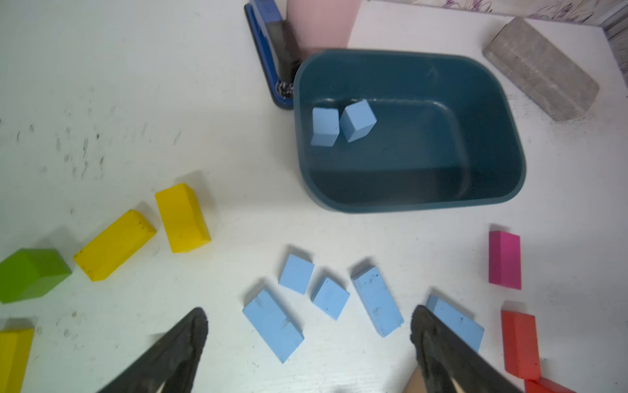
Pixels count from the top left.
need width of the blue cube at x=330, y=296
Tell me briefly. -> That'd be about 3.2 centimeters.
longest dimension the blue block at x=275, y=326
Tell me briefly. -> 5.9 centimeters.
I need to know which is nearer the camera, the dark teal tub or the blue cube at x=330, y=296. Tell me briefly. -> The blue cube, I think.
